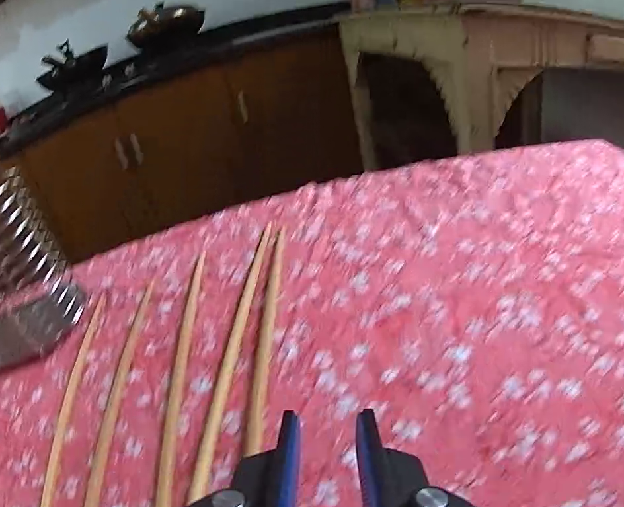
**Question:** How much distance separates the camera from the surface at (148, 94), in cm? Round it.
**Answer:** The camera is 120cm from the surface at (148, 94).

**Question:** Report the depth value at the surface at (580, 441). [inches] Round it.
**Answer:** About 5in.

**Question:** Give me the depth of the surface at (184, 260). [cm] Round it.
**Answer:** 34cm, roughly.

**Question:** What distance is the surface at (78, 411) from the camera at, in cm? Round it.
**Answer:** Its depth is about 21cm.

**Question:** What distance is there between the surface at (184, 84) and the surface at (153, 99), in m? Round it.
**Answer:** Roughly 0.11m.

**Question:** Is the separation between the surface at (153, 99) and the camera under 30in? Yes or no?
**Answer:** No.

